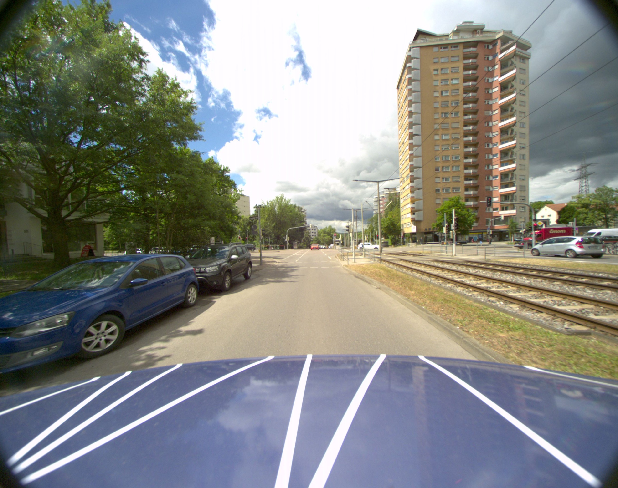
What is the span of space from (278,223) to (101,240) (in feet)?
141

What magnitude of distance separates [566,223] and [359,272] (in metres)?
68.0

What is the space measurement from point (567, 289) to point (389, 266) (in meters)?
8.20

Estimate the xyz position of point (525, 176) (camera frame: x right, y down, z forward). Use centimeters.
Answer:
(5754, -1855, 5802)

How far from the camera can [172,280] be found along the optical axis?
5047 mm

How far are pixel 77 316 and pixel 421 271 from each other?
13432 millimetres

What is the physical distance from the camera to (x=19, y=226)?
16.1 m

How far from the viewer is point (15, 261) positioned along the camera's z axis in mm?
14730

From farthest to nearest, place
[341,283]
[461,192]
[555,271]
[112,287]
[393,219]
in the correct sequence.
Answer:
[393,219]
[461,192]
[555,271]
[341,283]
[112,287]

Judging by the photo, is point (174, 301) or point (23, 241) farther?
point (23, 241)

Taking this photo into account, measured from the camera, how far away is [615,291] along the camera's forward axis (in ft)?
22.8

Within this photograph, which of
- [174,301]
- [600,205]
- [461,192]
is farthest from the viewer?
[600,205]

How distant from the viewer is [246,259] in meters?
9.78

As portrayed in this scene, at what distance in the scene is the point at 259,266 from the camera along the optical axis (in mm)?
16088

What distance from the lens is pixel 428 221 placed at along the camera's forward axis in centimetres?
5693

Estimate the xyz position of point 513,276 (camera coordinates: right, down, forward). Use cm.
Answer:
(891, 132, 951)

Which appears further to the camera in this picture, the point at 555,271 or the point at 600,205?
the point at 600,205

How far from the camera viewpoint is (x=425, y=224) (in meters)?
57.1

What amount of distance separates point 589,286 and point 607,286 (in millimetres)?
417

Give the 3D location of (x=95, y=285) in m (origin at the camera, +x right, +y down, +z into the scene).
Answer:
(-4.56, 0.82, 4.61)

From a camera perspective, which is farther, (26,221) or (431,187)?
(431,187)

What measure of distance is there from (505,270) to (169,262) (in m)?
15.4

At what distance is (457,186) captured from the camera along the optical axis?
56224 millimetres
